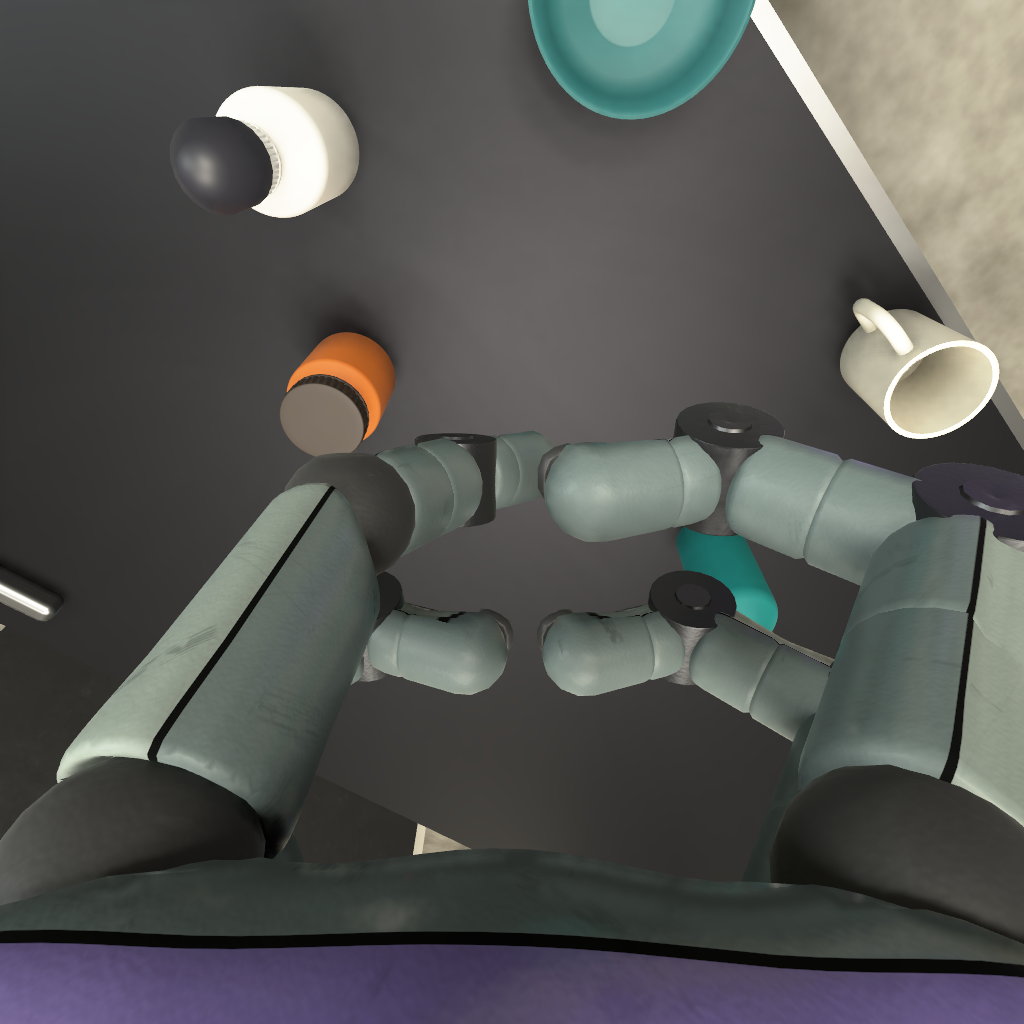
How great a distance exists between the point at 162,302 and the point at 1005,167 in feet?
4.891

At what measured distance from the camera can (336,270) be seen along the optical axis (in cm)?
47.0

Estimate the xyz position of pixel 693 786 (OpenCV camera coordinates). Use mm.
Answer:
(273, 413, 884)

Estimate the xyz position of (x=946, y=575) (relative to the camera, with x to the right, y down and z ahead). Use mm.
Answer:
(44, 7, 60)

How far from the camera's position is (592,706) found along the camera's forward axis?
781 millimetres

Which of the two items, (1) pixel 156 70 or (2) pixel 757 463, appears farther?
(1) pixel 156 70

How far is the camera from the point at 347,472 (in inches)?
3.13

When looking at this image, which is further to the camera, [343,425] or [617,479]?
[343,425]

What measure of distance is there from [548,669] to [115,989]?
0.276ft

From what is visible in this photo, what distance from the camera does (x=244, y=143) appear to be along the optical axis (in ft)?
0.929

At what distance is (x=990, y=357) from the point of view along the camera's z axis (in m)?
0.410

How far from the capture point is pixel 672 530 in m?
0.610

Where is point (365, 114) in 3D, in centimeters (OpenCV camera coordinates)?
(-10.2, -27.7, 41.0)

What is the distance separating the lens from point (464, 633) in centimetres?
10.7

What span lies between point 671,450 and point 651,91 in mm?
397

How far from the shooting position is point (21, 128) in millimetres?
420

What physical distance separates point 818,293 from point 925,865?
523mm

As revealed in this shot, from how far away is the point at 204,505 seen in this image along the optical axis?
608mm

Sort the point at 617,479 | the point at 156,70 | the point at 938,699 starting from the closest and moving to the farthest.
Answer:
the point at 938,699 → the point at 617,479 → the point at 156,70

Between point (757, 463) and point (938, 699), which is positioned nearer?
point (938, 699)

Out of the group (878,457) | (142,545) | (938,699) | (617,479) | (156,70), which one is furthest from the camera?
(142,545)

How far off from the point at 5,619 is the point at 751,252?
90.6 cm

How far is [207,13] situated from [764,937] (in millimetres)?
535
